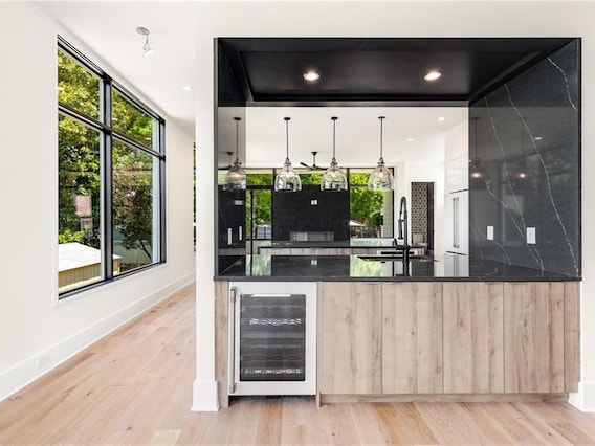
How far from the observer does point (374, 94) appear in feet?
10.5

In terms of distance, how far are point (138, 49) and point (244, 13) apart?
1.64 m

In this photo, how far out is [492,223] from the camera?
120 inches

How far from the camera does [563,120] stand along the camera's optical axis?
7.71 ft

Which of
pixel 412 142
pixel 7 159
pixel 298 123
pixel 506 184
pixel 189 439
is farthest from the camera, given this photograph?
pixel 412 142

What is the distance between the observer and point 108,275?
12.8 ft

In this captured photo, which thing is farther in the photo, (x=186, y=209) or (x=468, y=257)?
(x=186, y=209)

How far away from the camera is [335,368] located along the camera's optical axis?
2242 mm

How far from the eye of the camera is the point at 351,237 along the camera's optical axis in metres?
9.03

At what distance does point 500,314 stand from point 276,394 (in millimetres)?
1537

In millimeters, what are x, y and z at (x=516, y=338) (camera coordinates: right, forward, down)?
(1406, 2250, 742)

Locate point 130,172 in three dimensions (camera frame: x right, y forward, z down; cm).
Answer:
(-220, 456, -67)

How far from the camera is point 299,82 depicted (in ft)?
9.52

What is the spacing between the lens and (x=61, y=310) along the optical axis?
9.86ft

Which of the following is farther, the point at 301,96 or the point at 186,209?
the point at 186,209

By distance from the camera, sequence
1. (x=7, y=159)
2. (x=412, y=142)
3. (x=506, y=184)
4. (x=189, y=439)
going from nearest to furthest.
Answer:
(x=189, y=439) → (x=7, y=159) → (x=506, y=184) → (x=412, y=142)

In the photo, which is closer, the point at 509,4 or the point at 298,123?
the point at 509,4

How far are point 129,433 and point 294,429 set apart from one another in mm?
945

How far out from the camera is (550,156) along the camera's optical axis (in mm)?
2446

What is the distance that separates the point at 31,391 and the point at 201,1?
2915 mm

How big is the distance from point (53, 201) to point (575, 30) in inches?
159

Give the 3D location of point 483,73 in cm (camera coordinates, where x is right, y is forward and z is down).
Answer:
(146, 275, -117)

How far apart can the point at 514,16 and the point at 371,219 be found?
7.14m
